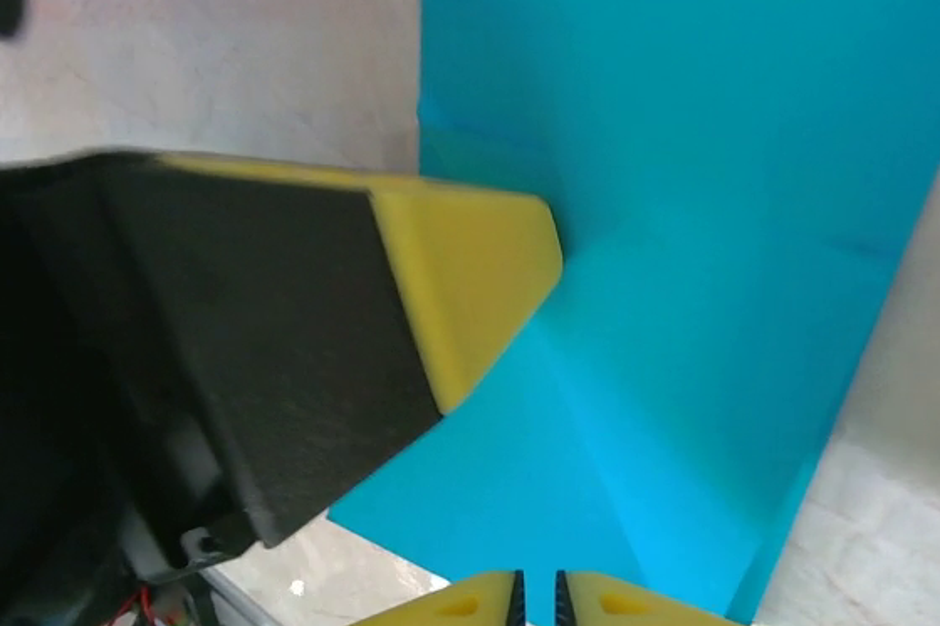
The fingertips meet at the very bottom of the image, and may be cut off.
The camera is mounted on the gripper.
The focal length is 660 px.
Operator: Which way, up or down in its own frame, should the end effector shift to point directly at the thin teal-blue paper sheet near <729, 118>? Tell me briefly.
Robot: The gripper should go up.
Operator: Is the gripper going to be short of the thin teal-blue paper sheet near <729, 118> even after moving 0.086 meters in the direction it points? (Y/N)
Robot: N
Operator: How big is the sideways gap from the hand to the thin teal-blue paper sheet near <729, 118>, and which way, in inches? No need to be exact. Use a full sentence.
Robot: Compared with the fingertips, the thin teal-blue paper sheet near <729, 118> sits off to the side by 1 inch to the right.
